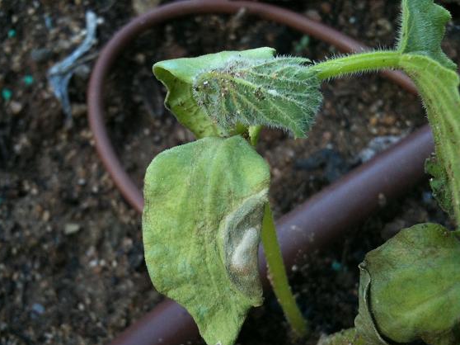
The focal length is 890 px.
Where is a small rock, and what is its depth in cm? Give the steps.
Position in the image: (377, 147)
Edges: (358, 158), (401, 136)
Size in the image = sqrt((401 - 358)**2 + (158 - 136)**2) = 48 px
Real size ~ 1.8 cm
Distance = focal length * real size / size in the image = 890 * 1.8 / 48 = 33.4 cm
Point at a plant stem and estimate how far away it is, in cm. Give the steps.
Position in the image: (279, 275)
Edges: (265, 205), (299, 336)
Size in the image = sqrt((299 - 265)**2 + (336 - 205)**2) = 135 px
Real size ~ 3.7 cm
Distance = focal length * real size / size in the image = 890 * 3.7 / 135 = 24.4 cm
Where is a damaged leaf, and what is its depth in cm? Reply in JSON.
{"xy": [207, 231], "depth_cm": 19.8}
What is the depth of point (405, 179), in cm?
29.6
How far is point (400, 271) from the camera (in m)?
0.204
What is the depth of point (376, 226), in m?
0.308
